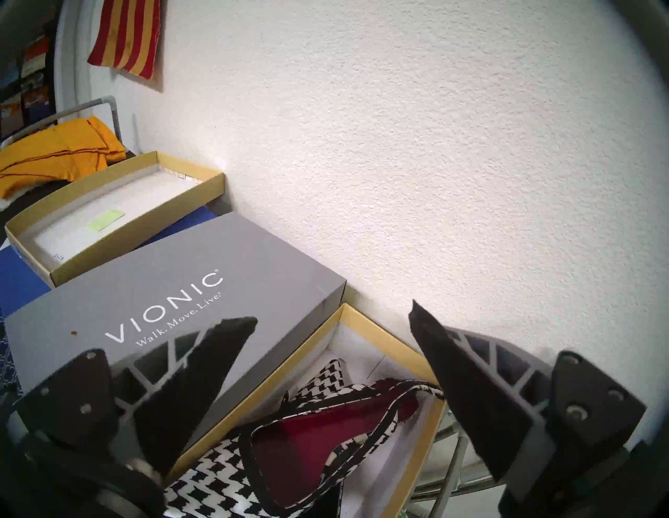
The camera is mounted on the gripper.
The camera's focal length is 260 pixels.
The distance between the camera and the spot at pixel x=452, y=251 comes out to 10.0 inches.
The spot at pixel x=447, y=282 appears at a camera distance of 10.7 inches.
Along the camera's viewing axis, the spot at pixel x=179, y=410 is 2.6 inches out.
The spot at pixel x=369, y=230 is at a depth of 11.8 inches.
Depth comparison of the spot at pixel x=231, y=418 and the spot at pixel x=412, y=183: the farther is the spot at pixel x=412, y=183.
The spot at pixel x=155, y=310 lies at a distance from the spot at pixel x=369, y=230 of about 9.1 inches.
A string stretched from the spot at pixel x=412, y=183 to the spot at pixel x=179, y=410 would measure 9.8 inches.
